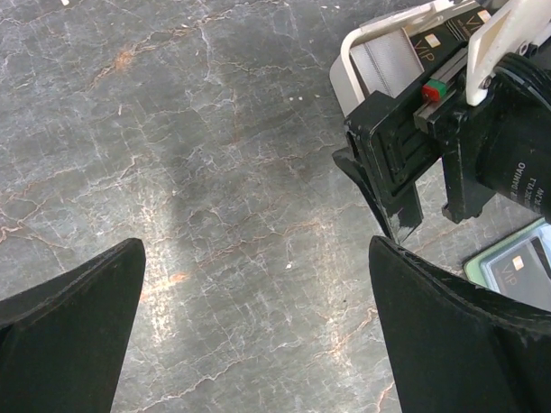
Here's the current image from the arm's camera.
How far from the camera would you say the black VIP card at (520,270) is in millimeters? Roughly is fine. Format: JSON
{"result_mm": 328}
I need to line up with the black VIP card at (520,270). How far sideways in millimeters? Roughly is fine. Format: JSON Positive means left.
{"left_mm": -223}
